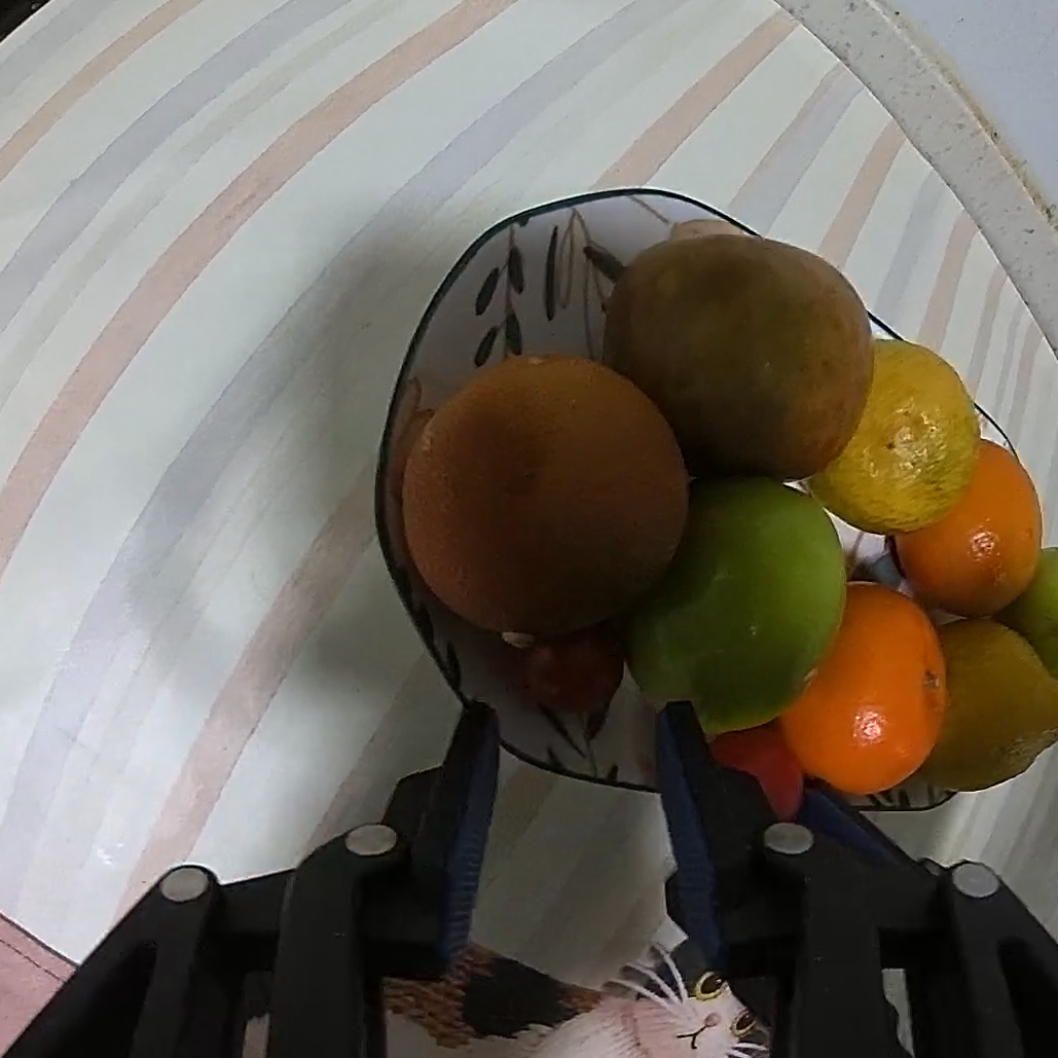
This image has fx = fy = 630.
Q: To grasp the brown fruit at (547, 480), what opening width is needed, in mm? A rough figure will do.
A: about 52 millimetres
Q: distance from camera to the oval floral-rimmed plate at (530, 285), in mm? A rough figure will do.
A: about 147 millimetres
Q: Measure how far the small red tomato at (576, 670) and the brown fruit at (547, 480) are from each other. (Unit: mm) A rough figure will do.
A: about 53 millimetres
